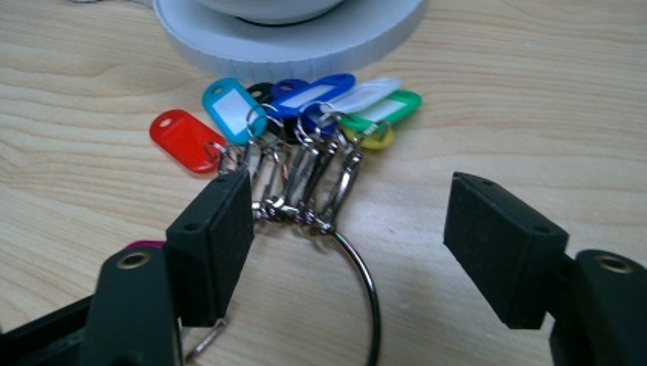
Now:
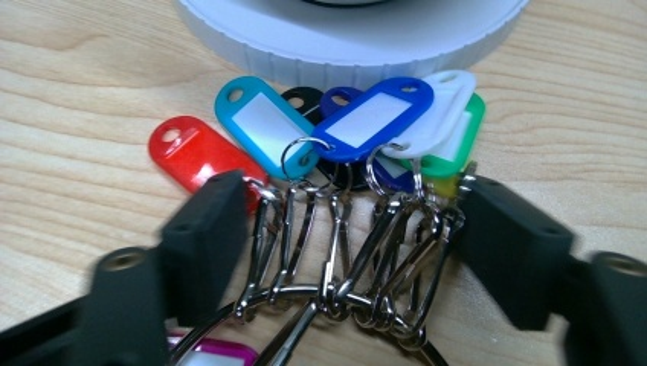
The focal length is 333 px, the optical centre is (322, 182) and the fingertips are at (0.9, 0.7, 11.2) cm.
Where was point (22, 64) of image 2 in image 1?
[65, 88]
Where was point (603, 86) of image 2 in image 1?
[481, 61]
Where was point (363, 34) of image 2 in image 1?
[295, 41]
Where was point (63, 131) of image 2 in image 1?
[92, 127]
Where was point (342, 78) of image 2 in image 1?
[282, 71]
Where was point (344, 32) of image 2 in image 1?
[280, 42]
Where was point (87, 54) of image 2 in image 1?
[109, 77]
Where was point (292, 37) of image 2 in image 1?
[244, 47]
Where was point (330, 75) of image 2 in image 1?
[273, 70]
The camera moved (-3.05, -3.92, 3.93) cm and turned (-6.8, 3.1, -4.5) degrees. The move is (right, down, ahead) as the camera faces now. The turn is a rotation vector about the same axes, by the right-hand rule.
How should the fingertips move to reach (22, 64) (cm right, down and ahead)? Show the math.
Match in image 1: (65, 88)
Lens distortion: small
With the camera's turn undone = (65, 88) rotated by (6.8, -3.1, 4.5) degrees = (32, 15)
Disparity in y = 15 - 64 = -49 px
Pixels from centre = 15 - 182 = -167 px
Depth = (focal length × move down - pixels from centre × move ahead) / disparity = (333 × (-3.92) - (-167) × 3.93) / (-49) = (-1305.36 - (-656.31)) / (-49) = -649.05 / (-49) = 13.2 cm
Right of the camera = (x - centre x) × depth / focal length = (22 - 322) × 13.2 / 333 = -11.9 cm
Down from the camera = (y - centre y) × depth / focal length = (64 - 182) × 13.2 / 333 = -4.7 cm
From the fingertips = (right, down, depth) - fingertips = (-11.9, -4.7, 13.2) - (0.9, 0.7, 11.2) = (-12.8, -5.4, 2.0) cm
Is that point where the fingertips would close? no
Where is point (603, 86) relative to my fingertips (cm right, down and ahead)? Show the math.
Match in image 1: (481, 61)
Lens distortion: small
With the camera's turn undone = (481, 61) rotated by (6.8, -3.1, 4.5) degrees = (477, 31)
Disparity in x = 477 - 603 = -126 px
Pixels from centre = 477 - 322 = 155 px
Depth = (focal length × move right - pixels from centre × move ahead) / disparity = (333 × (-3.05) - 155 × 3.93) / (-126) = (-1015.65 - 609.15) / (-126) = -1624.8 / (-126) = 12.9 cm
Right of the camera = (x - centre x) × depth / focal length = (603 - 322) × 12.9 / 333 = 10.9 cm
Down from the camera = (y - centre y) × depth / focal length = (86 - 182) × 12.9 / 333 = -3.7 cm
From the fingertips = (right, down, depth) - fingertips = (10.9, -3.7, 12.9) - (0.9, 0.7, 11.2) = (10.0, -4.4, 1.7) cm
Is that point where the fingertips would close? no
